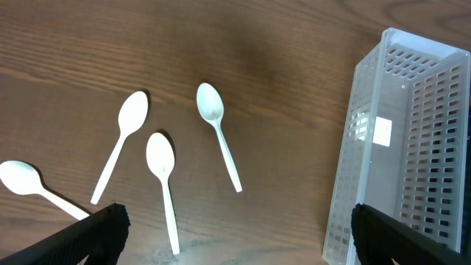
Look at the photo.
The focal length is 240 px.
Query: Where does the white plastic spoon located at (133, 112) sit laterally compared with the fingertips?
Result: 0.151 metres to the left or so.
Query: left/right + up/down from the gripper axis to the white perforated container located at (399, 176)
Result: Move 0.261 metres to the right and 0.157 metres down.
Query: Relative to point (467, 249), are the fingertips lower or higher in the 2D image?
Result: In the 2D image, the fingertips appear higher than point (467, 249).
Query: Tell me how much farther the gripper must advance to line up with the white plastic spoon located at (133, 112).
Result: Estimated 0.254 metres.
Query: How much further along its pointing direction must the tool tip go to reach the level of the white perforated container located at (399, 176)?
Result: Roughly 0.242 metres ahead of the tips.
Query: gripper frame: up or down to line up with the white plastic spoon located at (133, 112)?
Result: For pointing at the white plastic spoon located at (133, 112), the required vertical shift in the end effector's frame is down.
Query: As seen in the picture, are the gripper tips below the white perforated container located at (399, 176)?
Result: Yes.
